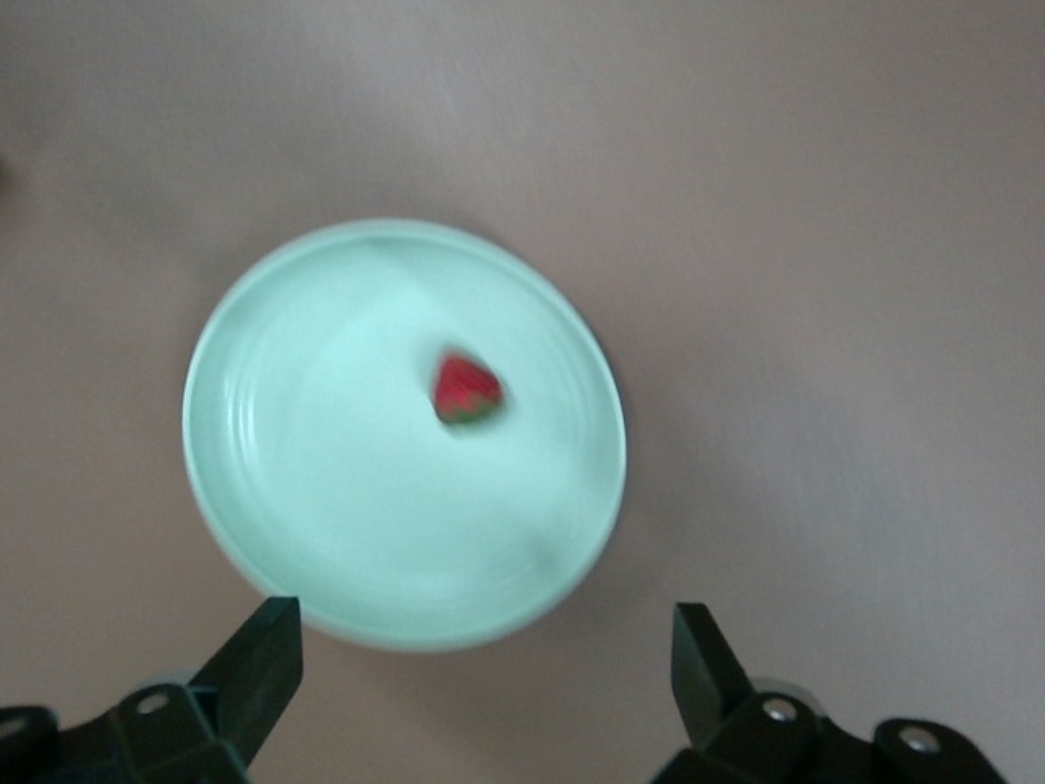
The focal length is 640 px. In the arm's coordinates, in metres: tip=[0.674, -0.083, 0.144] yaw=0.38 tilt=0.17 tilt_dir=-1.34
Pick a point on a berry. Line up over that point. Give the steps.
Berry: pixel (467, 387)
Going straight down, the gripper lands at: (512, 457)
Error right in the picture ~ -0.019 m
Error up in the picture ~ 0.036 m
Picture right, in the arm's axes = (cos(yaw), sin(yaw)) = (cos(0.38), sin(0.38)) = (0.929, 0.371)
Picture up, in the arm's axes = (-sin(yaw), cos(yaw)) = (-0.371, 0.929)
Move = error right * picture right + error up * picture up = -0.019 * (0.929, 0.371) + 0.036 * (-0.371, 0.929) = (-0.031, 0.026) m
Target = tip + move = (0.674, -0.083) + (-0.031, 0.026) = (0.643, -0.057) m
Distance to move = sqrt((-0.031)**2 + 0.026**2) = 0.040 m
Lined up to begin with (within 0.02 m)? 0.040 >= 0.02, so no
